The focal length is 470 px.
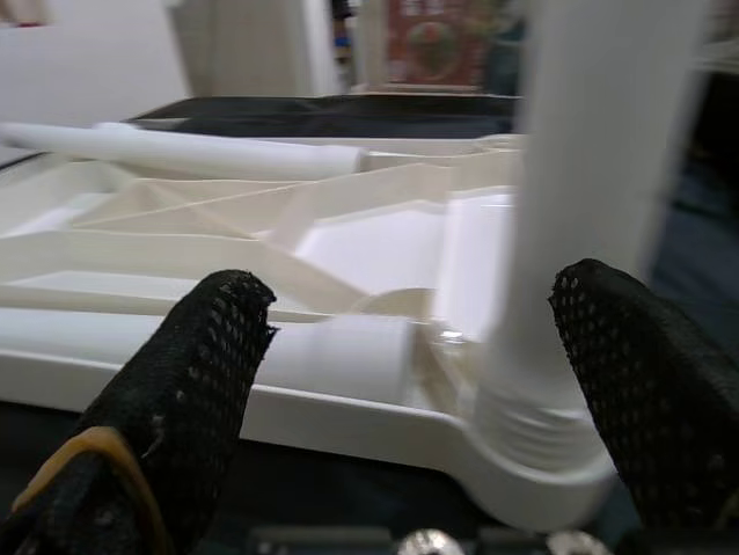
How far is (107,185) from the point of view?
1.415ft

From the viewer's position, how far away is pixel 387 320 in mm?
203

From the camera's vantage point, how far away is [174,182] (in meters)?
0.40

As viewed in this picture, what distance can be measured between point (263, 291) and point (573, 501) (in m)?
0.13

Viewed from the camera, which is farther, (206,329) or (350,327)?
(350,327)

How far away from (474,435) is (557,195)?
97 mm

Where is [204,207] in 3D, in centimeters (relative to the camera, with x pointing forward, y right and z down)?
(34.8, -12.2, -5.2)

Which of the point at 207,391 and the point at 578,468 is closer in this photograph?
the point at 207,391

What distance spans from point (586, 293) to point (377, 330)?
0.12m

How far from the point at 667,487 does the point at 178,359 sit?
70 millimetres

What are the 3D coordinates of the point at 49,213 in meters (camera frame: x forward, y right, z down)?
(0.379, -0.260, -0.052)

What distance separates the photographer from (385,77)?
81.1cm

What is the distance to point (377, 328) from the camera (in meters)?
0.20

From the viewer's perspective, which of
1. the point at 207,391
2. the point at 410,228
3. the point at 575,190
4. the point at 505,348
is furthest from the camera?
the point at 410,228

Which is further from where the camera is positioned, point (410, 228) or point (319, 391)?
point (410, 228)

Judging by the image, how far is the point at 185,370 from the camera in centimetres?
6.4

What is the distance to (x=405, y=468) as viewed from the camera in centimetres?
19.2

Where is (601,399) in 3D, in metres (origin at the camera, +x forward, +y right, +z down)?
(0.082, 0.041, 0.021)

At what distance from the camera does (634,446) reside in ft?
0.24

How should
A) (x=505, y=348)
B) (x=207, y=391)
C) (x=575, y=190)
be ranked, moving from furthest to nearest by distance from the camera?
(x=505, y=348)
(x=575, y=190)
(x=207, y=391)

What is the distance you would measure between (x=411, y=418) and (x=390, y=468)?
0.086ft

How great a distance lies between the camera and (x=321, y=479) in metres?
0.18

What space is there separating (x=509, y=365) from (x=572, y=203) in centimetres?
6.3
